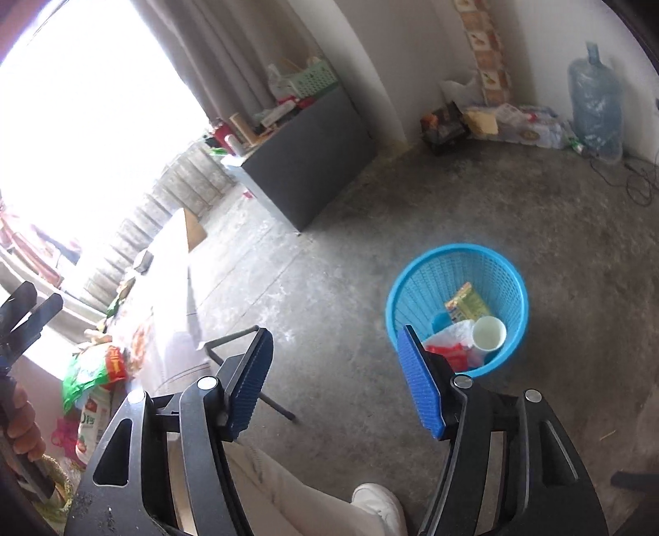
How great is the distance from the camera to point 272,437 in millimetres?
647

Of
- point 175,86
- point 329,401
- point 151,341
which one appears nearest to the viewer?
point 151,341

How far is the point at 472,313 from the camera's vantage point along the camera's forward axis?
503 millimetres

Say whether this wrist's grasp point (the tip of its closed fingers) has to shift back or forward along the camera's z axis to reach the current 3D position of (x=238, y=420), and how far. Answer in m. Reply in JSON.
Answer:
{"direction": "back", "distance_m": 0.062}

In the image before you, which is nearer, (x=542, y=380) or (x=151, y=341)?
(x=151, y=341)

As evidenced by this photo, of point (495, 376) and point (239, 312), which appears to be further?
point (239, 312)

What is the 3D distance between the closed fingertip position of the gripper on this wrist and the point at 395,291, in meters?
0.368

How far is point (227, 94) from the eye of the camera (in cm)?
89.5

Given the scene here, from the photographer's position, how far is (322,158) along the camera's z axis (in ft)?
3.331

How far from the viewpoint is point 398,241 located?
825 millimetres

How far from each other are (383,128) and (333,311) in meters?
0.922

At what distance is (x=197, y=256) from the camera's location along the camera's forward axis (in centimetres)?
162.1

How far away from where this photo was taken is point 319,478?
0.517 meters

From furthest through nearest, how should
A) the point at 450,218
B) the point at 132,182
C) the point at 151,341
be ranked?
the point at 132,182 > the point at 450,218 > the point at 151,341

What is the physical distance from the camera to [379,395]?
59.0cm

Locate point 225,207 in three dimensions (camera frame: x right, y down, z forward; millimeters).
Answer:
(-880, -510, 1843)

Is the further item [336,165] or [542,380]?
[336,165]

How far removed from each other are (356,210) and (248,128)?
582mm

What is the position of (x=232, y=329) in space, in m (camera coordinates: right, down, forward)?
(-0.438, 0.243, 0.998)

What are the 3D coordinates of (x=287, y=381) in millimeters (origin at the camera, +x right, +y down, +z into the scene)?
(-152, 344, 739)

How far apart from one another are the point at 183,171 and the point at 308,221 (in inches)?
59.12

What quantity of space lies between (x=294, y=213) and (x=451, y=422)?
1.063 metres

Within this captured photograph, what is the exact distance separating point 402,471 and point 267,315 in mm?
713

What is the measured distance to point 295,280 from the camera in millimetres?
964

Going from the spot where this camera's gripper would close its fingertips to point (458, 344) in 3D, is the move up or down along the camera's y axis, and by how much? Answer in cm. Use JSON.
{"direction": "down", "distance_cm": 11.4}

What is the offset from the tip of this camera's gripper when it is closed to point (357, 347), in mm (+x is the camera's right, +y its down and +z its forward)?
(59, 178, 566)

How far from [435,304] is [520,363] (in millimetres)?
269
